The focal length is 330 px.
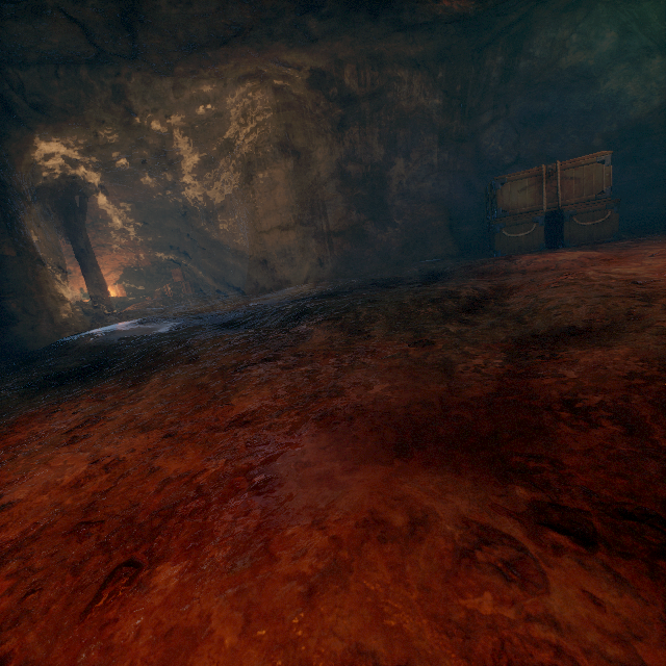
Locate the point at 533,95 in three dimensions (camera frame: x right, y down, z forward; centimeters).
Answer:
(574, -681, 954)

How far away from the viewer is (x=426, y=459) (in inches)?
48.3

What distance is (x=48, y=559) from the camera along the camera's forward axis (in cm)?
109

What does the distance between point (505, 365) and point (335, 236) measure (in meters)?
8.70

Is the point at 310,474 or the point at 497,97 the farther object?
the point at 497,97

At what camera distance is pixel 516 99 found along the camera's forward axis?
958 centimetres

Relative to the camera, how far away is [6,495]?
1558 millimetres

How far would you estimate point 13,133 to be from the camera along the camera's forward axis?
7.22 meters

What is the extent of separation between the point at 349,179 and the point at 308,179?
138 centimetres

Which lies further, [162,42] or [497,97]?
[497,97]

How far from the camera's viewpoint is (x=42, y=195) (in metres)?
9.17

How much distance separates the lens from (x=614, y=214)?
261 inches

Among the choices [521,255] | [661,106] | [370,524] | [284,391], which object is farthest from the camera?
[661,106]

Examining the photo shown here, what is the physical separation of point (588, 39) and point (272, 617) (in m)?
12.3

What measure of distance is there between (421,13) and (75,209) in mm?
11145

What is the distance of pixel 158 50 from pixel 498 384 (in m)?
8.77

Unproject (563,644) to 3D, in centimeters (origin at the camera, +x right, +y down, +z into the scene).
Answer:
(43, 57, 61)

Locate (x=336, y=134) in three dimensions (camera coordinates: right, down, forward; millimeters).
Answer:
(104, -5665, 9516)

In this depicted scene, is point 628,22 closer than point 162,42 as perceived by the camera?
No

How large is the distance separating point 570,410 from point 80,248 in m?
13.5

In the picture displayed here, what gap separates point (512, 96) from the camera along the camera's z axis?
9.52m

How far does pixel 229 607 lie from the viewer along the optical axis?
77 cm

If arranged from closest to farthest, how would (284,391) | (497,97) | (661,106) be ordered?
1. (284,391)
2. (661,106)
3. (497,97)
